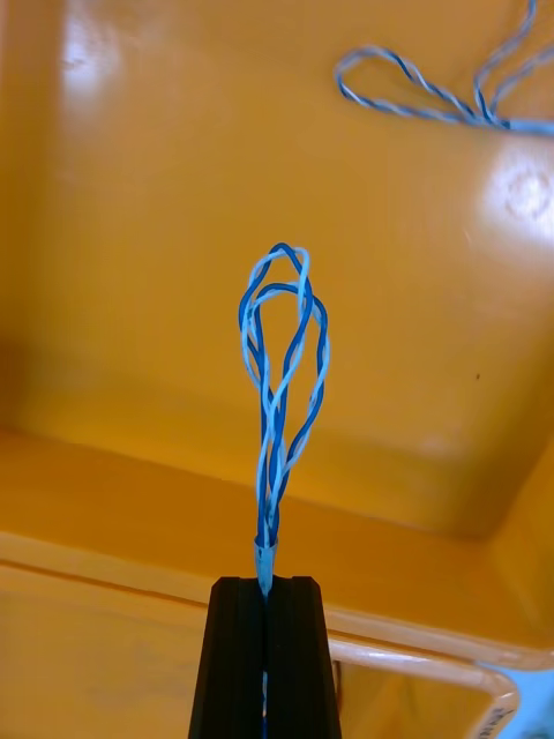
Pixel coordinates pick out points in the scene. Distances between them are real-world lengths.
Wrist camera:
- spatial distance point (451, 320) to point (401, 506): 11 cm
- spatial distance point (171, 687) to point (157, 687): 1 cm
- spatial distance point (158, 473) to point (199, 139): 17 cm
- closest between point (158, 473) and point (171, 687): Point (158, 473)
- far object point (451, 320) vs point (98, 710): Point (98, 710)
